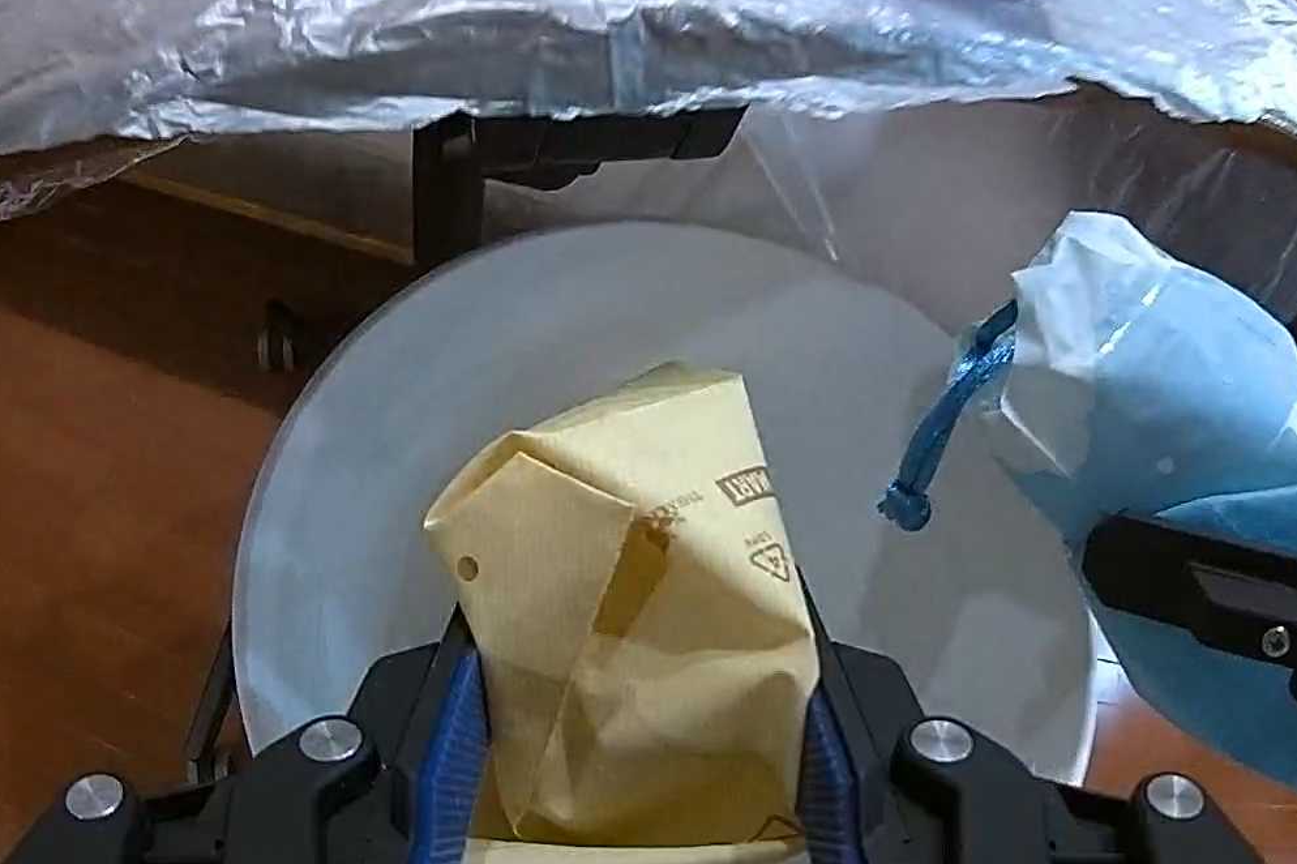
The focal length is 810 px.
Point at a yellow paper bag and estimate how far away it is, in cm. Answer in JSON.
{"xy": [612, 548], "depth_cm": 9.8}
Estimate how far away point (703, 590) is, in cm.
9.6
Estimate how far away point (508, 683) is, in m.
0.10
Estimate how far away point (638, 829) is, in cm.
9.7
